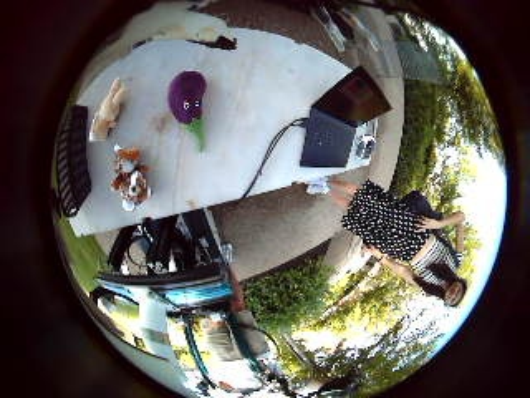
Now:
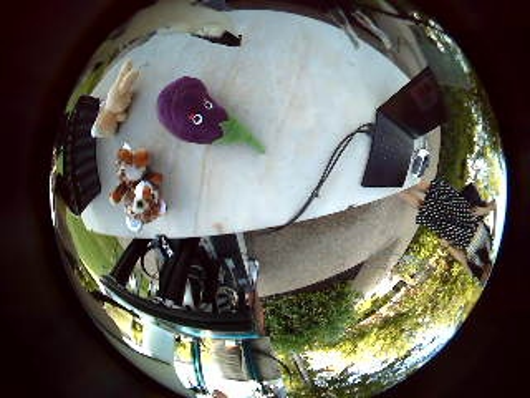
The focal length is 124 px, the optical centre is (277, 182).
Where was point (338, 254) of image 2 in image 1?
[305, 232]
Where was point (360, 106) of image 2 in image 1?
[294, 105]
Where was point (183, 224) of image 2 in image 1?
[164, 204]
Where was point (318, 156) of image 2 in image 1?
[260, 145]
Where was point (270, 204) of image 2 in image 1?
[227, 182]
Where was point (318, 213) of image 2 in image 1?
[267, 188]
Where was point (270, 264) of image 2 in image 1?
[243, 246]
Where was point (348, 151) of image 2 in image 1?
[284, 140]
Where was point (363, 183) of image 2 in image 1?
[302, 164]
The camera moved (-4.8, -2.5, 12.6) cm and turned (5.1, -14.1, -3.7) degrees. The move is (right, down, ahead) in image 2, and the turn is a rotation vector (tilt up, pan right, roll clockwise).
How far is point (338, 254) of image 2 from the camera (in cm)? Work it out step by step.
Same point in image 1: (305, 232)
Lens distortion: too large to triangulate
Depth ~ 123.9 cm
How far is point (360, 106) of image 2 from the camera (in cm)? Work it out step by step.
Same point in image 1: (294, 105)
Lens distortion: too large to triangulate
Depth ~ 26.7 cm
